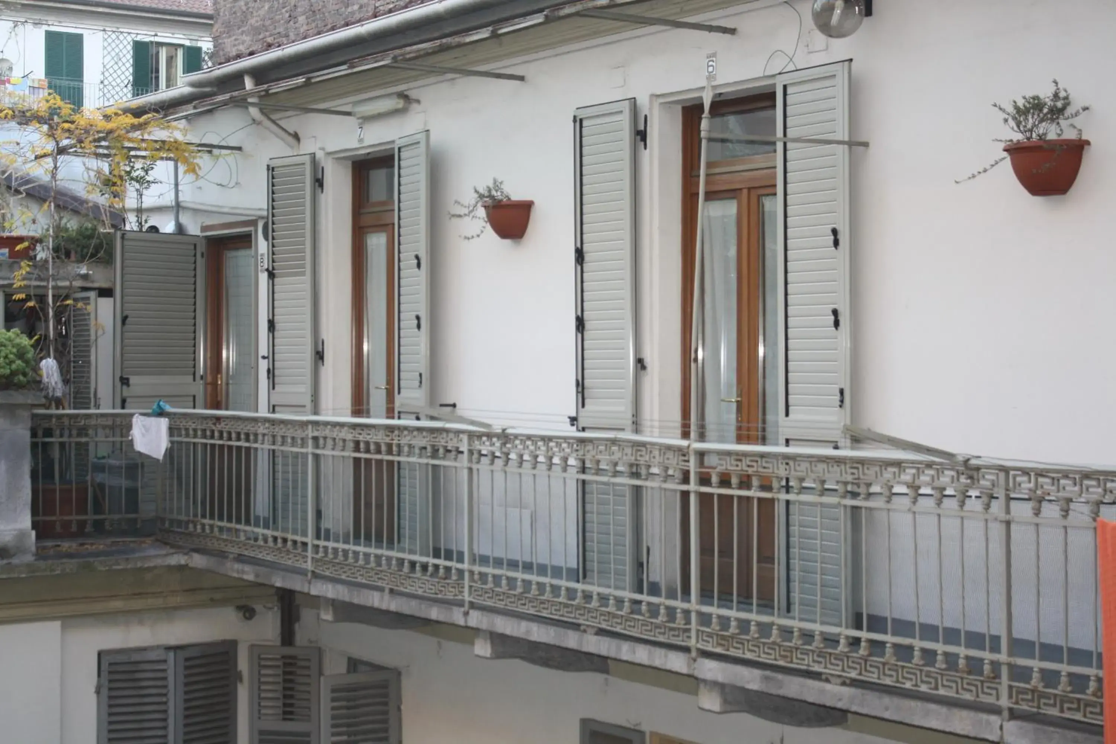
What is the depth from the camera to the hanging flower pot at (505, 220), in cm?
1011.7
